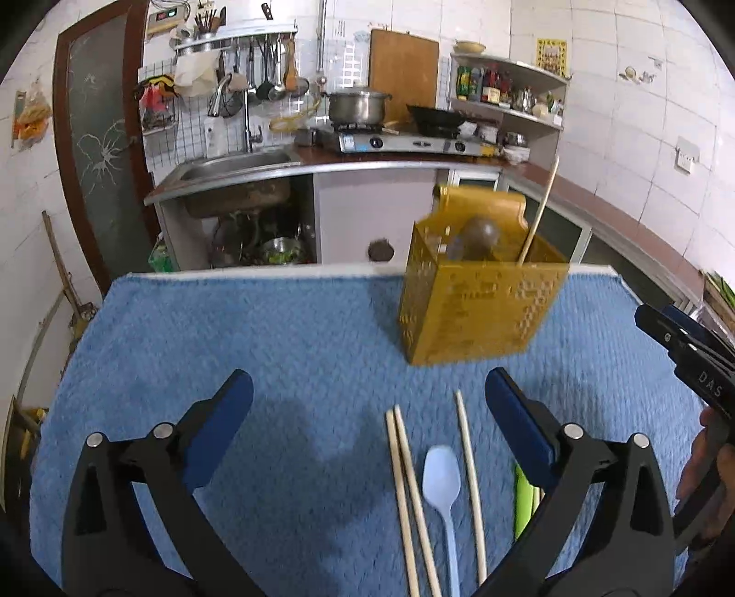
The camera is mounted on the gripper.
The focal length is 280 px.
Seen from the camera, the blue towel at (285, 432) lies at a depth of 22.1 cm.
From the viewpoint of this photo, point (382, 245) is 129.1 cm away.
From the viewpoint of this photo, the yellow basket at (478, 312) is 24.8 cm away.
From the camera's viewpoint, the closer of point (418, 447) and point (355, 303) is point (418, 447).
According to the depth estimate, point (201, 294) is 35.1 cm from the camera.
